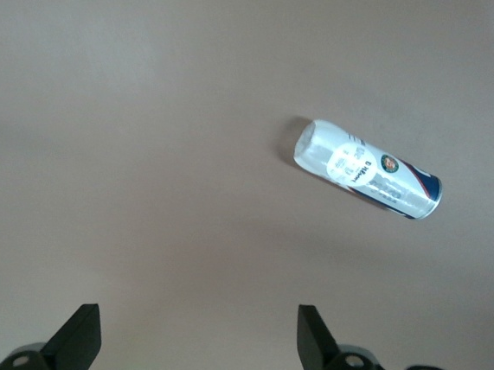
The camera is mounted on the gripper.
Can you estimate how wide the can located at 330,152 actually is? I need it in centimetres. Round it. 7
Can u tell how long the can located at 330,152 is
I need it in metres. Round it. 0.22
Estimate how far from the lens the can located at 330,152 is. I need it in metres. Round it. 0.46
